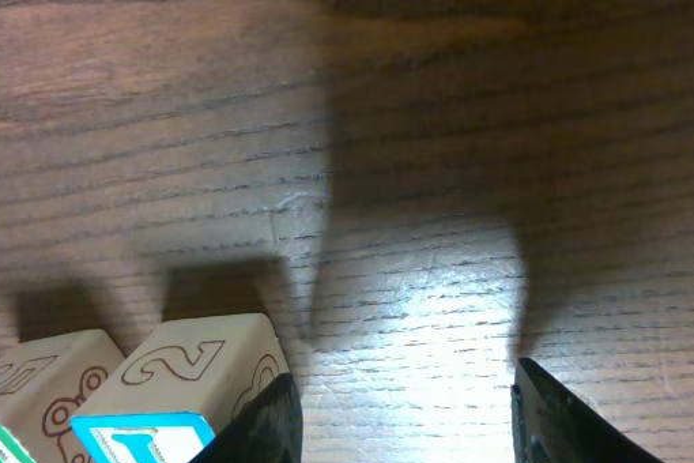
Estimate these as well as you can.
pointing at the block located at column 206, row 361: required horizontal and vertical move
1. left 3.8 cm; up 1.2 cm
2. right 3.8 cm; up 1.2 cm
1
